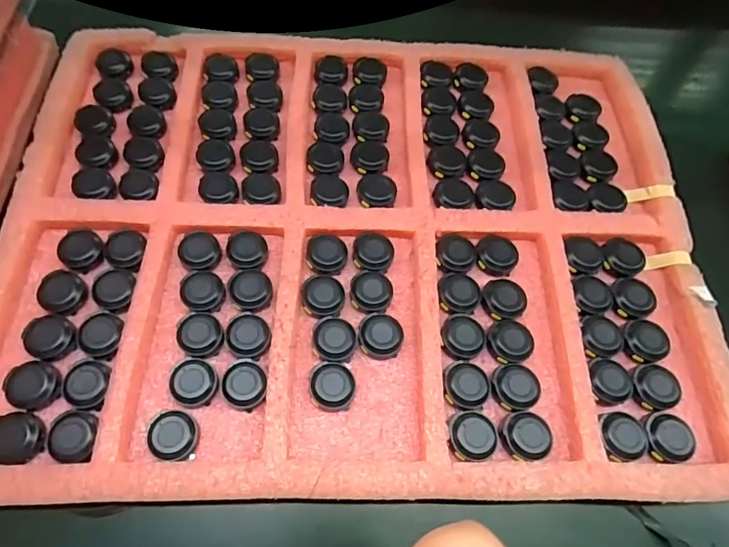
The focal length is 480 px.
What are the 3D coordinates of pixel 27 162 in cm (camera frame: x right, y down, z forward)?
(-25.0, -8.2, 33.7)

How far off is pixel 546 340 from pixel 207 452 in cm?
23.8

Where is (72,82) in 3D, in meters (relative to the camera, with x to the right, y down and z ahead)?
(-0.241, -0.158, 0.377)

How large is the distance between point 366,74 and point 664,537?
0.401 m

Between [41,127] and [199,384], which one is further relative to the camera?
[41,127]

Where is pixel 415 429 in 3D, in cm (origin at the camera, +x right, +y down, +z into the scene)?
(3.1, 9.9, 30.6)

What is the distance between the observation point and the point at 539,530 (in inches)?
12.91

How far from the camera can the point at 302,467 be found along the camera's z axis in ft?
0.901

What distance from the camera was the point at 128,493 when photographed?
257mm

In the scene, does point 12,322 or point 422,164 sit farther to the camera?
point 422,164

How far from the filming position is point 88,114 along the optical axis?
0.365 m

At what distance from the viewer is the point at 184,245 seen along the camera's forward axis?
12.90 inches

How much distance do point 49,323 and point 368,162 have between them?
0.254 meters

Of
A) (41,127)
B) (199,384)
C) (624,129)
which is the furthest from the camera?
(624,129)

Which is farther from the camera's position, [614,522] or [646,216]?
[646,216]

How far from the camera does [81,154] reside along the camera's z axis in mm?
349

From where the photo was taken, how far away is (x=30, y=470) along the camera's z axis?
0.258 meters

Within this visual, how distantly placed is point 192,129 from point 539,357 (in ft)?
1.027

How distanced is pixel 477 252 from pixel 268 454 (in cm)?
20.1

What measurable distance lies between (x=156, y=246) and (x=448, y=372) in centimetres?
21.7

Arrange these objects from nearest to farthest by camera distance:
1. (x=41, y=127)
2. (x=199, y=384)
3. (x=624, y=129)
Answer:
(x=199, y=384) → (x=41, y=127) → (x=624, y=129)

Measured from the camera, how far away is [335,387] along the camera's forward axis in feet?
0.981

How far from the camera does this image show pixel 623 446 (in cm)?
30.2
